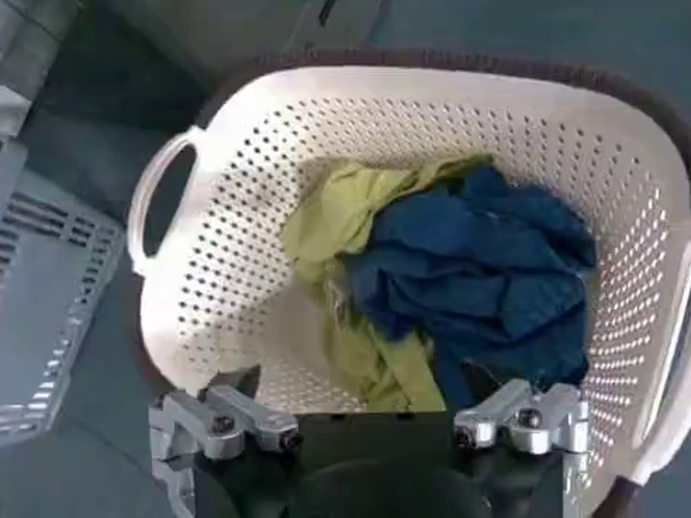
What's the front-to-back distance from the point at 489,65 to the blue cloth located at 469,268, relative to the camera? Measure in millimeters.
about 119mm
If I'm looking through this camera, how far away is the white laundry basket located at 246,225? Measure in millimeters.
about 506mm
How much distance separates the camera from the yellow-green cloth located at 358,225? Measure in millimeters.
about 517mm
What's the depth to the point at 296,313? Measure in millimeters.
about 551mm
The white laundry basket located at 246,225 from the point at 286,106, distance? Measure in millimeters.
about 133mm
What is the depth value of the point at 500,349? Measure in millimeters.
about 440mm
Could you tell me how far apart the point at 500,349 and the blue cloth located at 469,268 really are? Measure in millimeters.
about 84mm
What's the z-distance of the point at 472,300 from the camera? Measure in millimeters.
about 450mm
